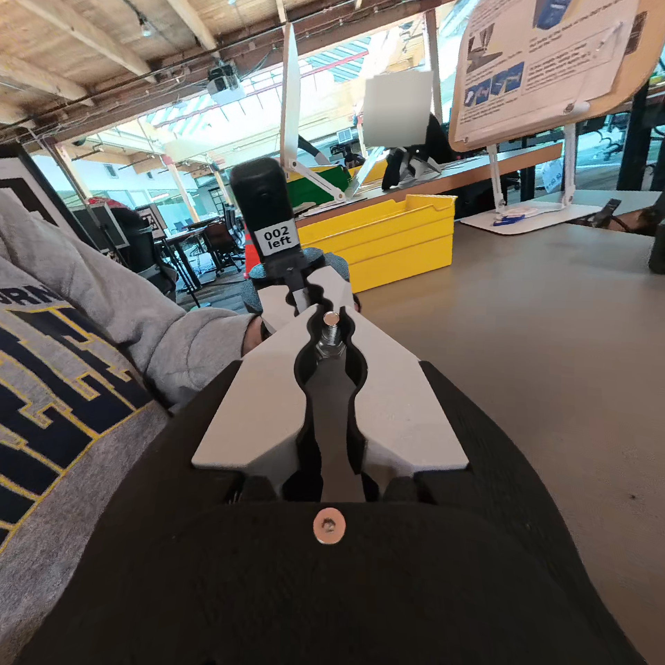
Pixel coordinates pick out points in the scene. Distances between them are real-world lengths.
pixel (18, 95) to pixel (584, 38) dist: 675 centimetres
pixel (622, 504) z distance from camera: 13 centimetres
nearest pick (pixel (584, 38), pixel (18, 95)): pixel (584, 38)
